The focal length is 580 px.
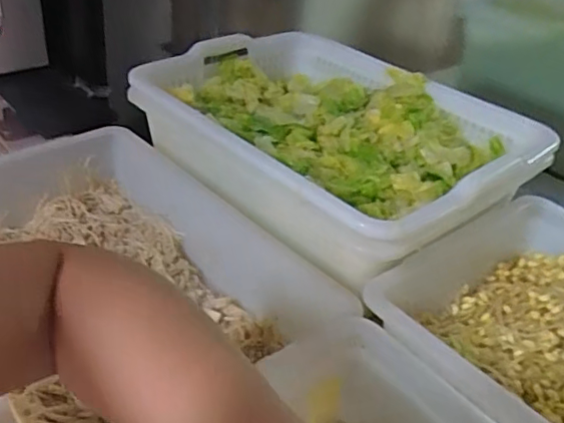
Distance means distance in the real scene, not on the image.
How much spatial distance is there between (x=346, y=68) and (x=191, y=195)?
1.128 feet

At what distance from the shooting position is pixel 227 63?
2.786ft

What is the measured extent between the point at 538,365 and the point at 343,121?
36.4 cm

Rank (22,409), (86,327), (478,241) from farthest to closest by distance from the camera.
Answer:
(478,241)
(22,409)
(86,327)

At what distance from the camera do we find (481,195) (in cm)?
55.6

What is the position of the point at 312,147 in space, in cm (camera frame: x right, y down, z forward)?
(3.6, -7.8, 71.4)

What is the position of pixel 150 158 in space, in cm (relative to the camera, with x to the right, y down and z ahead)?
(-15.8, -6.3, 69.1)

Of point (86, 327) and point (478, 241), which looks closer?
point (86, 327)

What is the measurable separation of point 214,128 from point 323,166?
5.63 inches

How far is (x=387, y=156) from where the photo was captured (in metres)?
0.697

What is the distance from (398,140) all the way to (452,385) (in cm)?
36.0

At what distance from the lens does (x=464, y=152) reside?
671 mm

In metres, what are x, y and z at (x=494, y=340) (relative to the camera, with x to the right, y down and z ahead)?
(0.196, 0.119, 0.549)

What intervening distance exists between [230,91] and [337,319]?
428 millimetres

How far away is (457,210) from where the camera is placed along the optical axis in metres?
0.529

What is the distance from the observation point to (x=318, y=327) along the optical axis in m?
0.469

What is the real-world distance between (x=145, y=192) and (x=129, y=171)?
1.29 inches

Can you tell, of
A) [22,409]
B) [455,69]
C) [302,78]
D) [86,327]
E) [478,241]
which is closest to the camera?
[86,327]

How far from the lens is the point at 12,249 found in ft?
1.027

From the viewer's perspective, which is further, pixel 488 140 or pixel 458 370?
pixel 488 140

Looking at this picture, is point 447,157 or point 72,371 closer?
point 72,371

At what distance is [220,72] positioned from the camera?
84.6 centimetres

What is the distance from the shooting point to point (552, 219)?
2.129ft
